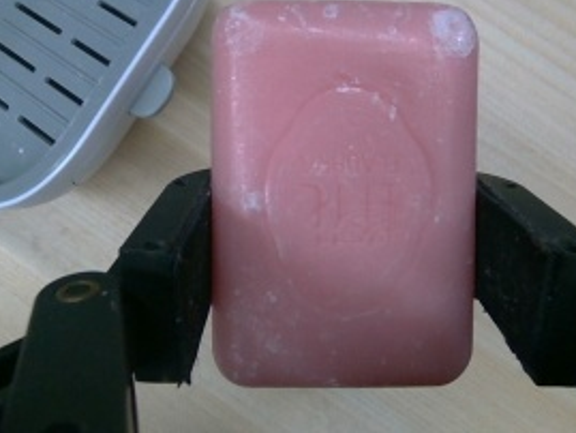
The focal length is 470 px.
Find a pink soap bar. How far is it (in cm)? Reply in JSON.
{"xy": [345, 116], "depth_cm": 8.2}
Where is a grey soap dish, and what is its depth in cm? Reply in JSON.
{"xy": [54, 28], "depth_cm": 17.6}
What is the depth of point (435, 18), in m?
0.082
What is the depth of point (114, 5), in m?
0.173
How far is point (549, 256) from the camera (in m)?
0.068
